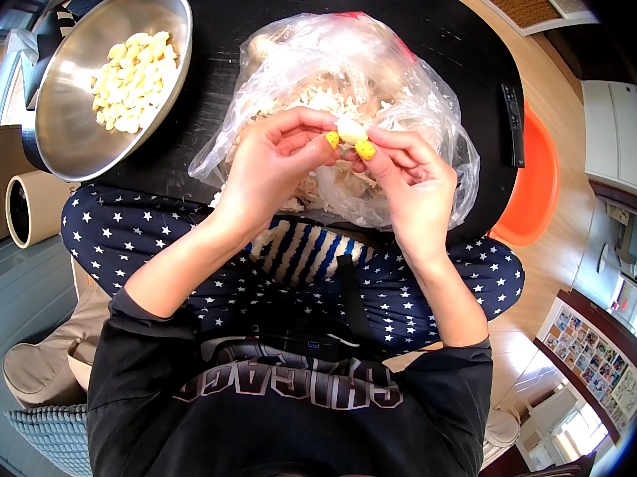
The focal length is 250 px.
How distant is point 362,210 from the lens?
254mm

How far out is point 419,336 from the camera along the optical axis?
1.161 ft

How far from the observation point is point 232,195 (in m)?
0.169

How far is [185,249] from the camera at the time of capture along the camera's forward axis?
18.4 cm

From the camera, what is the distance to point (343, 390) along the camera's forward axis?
223 millimetres

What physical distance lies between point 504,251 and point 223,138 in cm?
40.5

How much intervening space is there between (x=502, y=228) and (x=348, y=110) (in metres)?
0.527

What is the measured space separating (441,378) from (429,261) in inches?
6.41

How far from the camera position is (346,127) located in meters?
0.164

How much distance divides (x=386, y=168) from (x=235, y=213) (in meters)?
0.114

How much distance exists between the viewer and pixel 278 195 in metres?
0.169

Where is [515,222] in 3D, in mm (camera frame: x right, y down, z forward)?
(556, -52, 521)

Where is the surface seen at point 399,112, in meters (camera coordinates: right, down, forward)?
(0.081, -0.123, 0.208)

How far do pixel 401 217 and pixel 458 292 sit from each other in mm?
114

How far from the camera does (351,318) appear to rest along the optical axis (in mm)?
373

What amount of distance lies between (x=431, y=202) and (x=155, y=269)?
0.252 meters

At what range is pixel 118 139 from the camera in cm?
22.7

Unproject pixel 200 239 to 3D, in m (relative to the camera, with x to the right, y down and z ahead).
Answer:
(-0.092, 0.000, 0.176)
